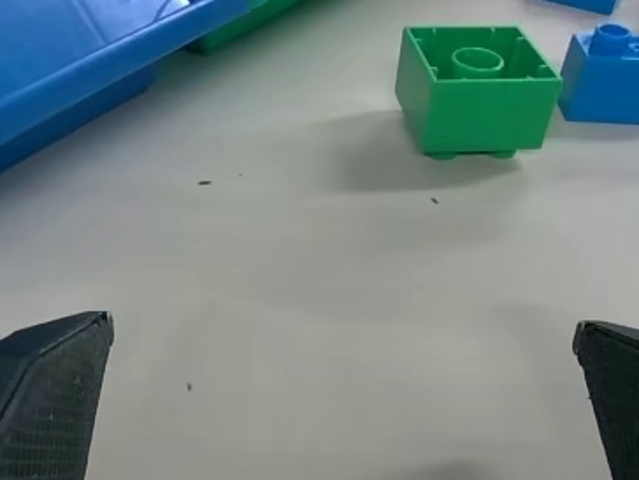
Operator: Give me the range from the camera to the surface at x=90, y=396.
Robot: 91 millimetres
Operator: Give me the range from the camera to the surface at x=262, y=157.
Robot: 174 millimetres
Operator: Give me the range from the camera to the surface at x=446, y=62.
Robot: 183 millimetres
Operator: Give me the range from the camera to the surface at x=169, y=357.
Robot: 120 millimetres
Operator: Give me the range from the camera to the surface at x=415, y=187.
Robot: 168 millimetres
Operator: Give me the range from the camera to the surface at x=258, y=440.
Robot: 107 millimetres
